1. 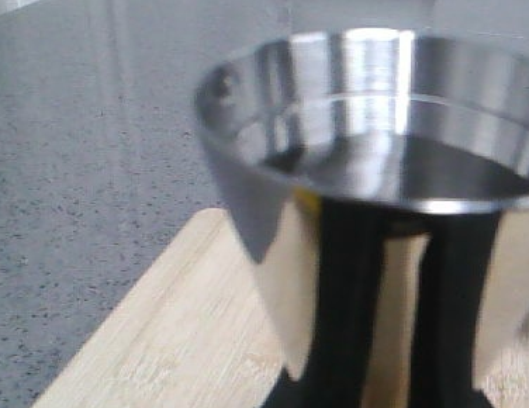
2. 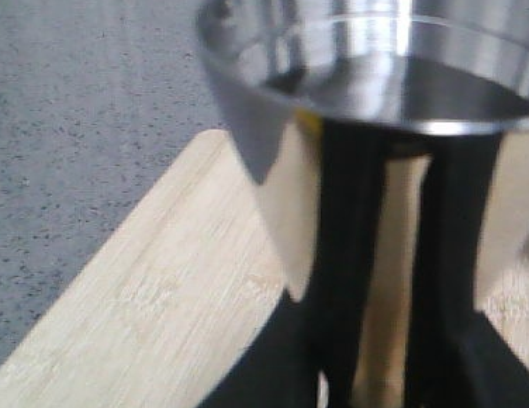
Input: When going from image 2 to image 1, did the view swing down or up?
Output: up
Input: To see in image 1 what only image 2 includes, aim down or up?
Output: down
